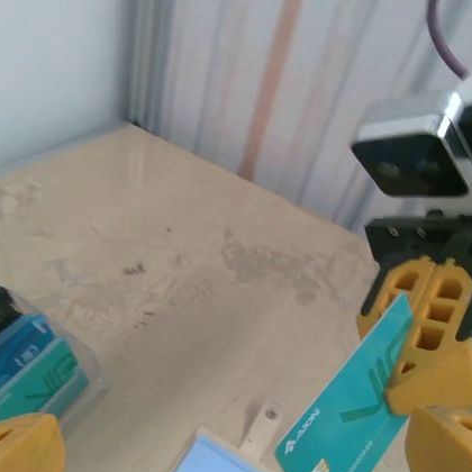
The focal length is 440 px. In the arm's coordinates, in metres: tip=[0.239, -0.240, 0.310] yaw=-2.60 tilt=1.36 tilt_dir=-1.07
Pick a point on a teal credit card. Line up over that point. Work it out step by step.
Teal credit card: pixel (332, 450)
Where the gripper would land: below the picture
Offset right in the picture ~ 0.050 m
Offset up in the picture ~ 0.031 m
Picture right, in the arm's axes = (cos(yaw), sin(yaw)) = (cos(-2.60), sin(-2.60)) = (-0.857, -0.516)
Picture up, in the arm's axes = (-sin(yaw), cos(yaw)) = (0.516, -0.857)
Move = offset right * picture right + offset up * picture up = 0.050 * (-0.857, -0.516) + 0.031 * (0.516, -0.857) = (-0.027, -0.052) m
Goal = tip + move = (0.239, -0.240) + (-0.027, -0.052) = (0.212, -0.292) m
Distance to move = sqrt((-0.027)**2 + (-0.052)**2) = 0.059 m
Lined up already (within 0.02 m)? 0.059 >= 0.02, so no
